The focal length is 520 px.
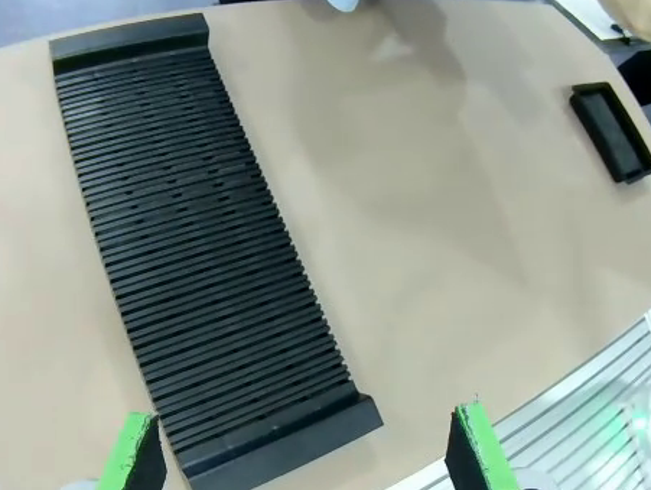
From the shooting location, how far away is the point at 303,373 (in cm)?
46.4

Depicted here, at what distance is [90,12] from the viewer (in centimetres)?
160.0

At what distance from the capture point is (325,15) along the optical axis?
68.5 cm

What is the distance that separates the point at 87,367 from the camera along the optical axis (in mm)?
412

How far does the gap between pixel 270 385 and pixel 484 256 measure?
31.9cm

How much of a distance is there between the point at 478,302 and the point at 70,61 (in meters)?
0.529

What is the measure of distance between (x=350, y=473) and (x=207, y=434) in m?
0.147

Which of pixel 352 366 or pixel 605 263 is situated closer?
pixel 352 366

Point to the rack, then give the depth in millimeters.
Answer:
(208, 255), 475 millimeters

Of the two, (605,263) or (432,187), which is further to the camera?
(605,263)

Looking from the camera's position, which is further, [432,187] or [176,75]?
[432,187]

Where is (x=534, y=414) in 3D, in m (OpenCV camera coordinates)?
(0.331, 0.260, 0.747)

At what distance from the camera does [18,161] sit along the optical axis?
457 mm

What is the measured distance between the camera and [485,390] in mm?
555

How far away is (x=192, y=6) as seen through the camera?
175.3 centimetres

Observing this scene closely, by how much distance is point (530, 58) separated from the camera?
82.8 centimetres

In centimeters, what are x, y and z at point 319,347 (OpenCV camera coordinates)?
(-0.5, 9.5, 47.9)

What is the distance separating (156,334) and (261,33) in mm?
406
